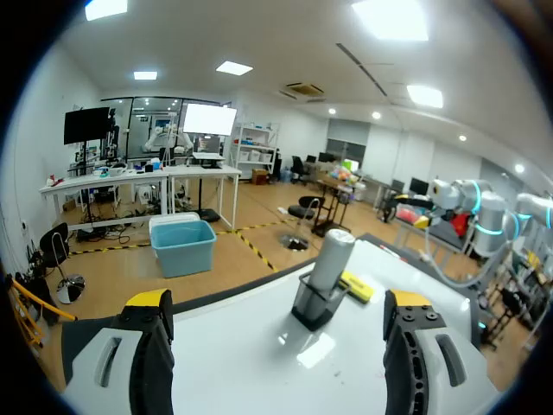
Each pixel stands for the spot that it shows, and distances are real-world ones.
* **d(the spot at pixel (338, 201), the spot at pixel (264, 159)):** 2.6 meters
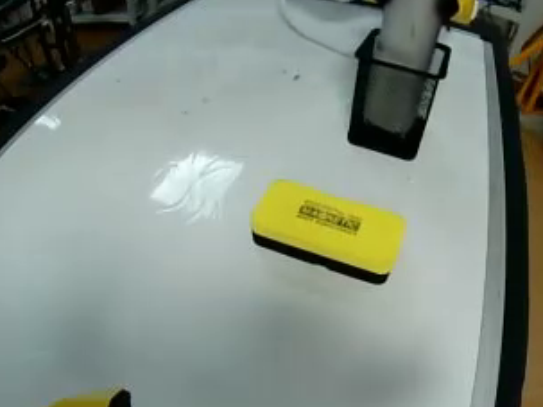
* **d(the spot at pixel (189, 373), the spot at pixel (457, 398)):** 0.2 meters
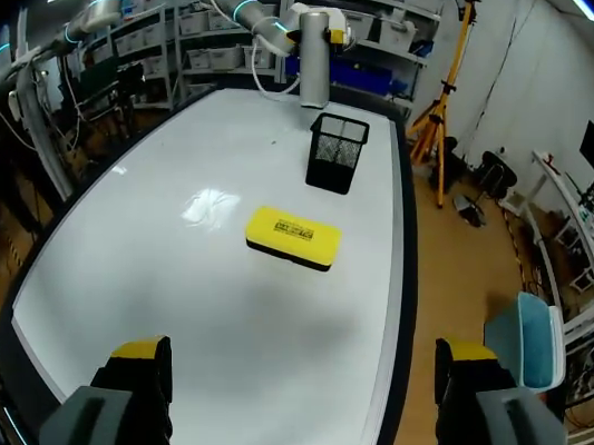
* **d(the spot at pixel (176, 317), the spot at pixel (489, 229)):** 2.2 meters
